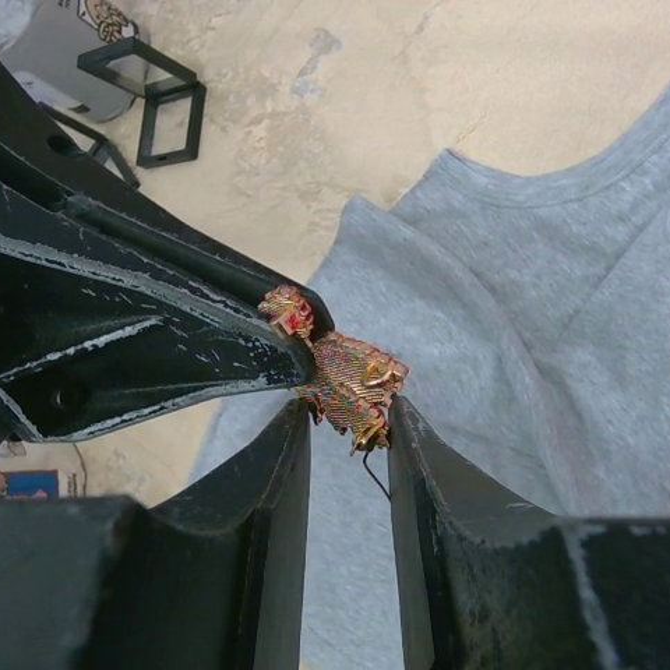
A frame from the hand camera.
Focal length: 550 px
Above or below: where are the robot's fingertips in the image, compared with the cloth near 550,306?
below

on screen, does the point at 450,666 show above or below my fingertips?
below

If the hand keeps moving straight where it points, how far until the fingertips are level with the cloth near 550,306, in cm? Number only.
13.7

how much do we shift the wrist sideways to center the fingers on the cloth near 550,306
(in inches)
right by 4.5

